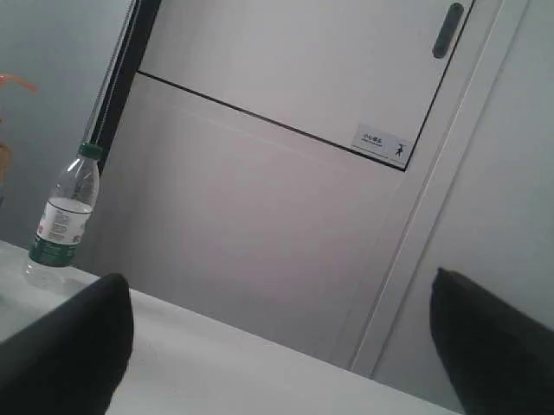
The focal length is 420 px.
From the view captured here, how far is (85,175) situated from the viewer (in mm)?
604

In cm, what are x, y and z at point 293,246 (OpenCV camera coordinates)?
(4.4, 14.1, 102.4)

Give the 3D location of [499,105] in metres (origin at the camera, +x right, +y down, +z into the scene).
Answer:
(0.509, -0.187, 0.976)

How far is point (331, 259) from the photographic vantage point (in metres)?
1.019

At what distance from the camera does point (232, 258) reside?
3.397 ft

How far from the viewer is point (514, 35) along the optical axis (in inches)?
38.13

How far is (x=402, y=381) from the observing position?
102.1 centimetres

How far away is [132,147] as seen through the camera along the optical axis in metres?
1.037

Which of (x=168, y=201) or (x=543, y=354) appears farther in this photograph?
(x=168, y=201)

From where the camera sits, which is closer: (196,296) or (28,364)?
(28,364)

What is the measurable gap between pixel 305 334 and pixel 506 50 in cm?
80.1

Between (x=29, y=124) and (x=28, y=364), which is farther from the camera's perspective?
(x=29, y=124)

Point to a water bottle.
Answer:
(63, 216)

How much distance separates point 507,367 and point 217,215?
0.967 meters

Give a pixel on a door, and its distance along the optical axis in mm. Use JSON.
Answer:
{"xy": [286, 173], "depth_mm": 1016}

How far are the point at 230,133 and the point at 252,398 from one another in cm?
61.7

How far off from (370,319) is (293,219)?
30.3 cm

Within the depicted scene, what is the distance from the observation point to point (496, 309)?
3.66 inches

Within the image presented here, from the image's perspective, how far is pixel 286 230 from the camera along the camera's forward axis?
3.356 feet
